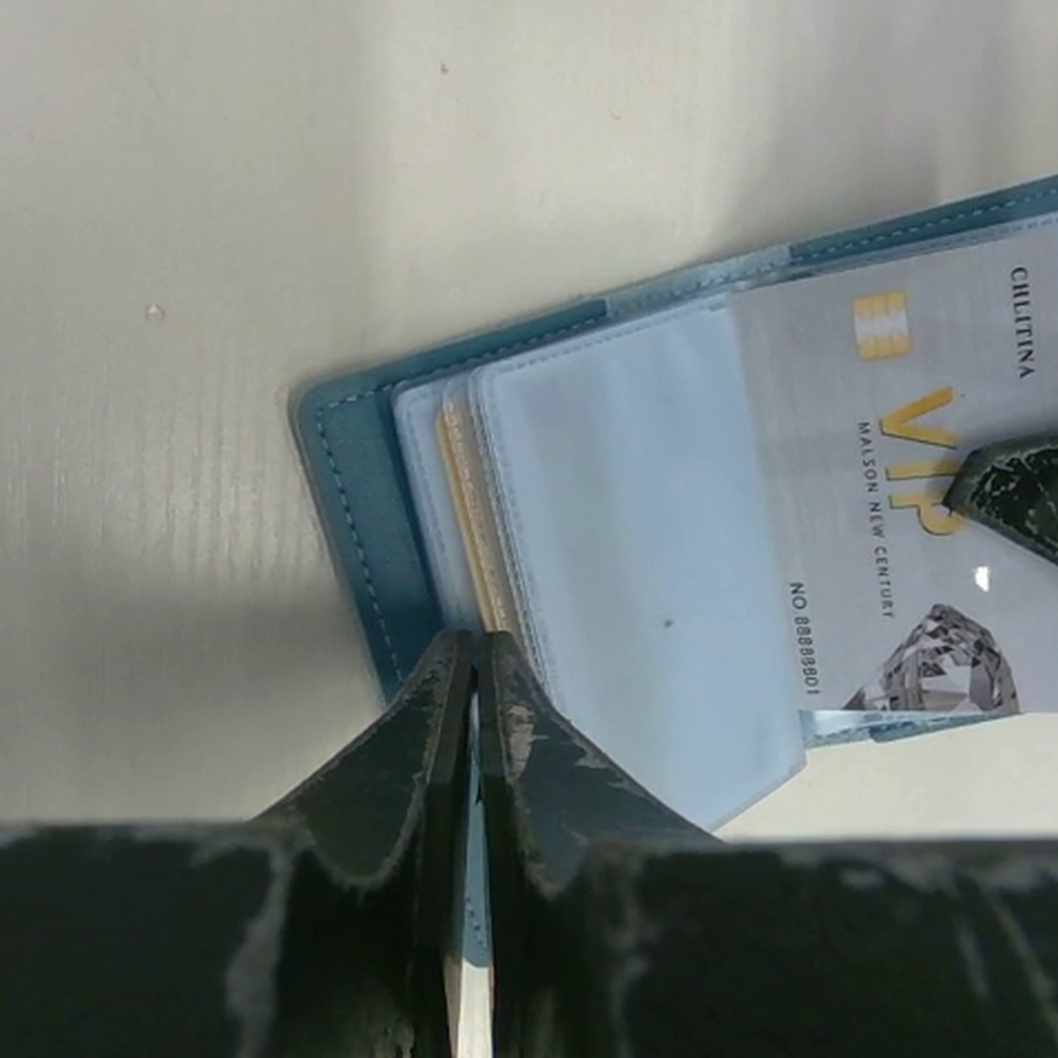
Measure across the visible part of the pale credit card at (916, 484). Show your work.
Real span ≈ 8.5 cm
Opposite edges: (896, 262), (937, 712)
Apparent span = √((937 - 896)² + (712 - 262)²) = 452 px
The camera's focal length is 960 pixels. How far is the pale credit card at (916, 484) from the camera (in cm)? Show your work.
Depth = focal length · real span / apparent span = 960 · 8.5 / 452 = 18.1 cm
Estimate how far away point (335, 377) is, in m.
0.143
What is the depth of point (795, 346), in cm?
16.9
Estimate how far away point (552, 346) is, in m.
0.147
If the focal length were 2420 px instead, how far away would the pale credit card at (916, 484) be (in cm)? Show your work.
Depth = focal length · real span / apparent span = 2420 · 8.5 / 452 = 45.5 cm
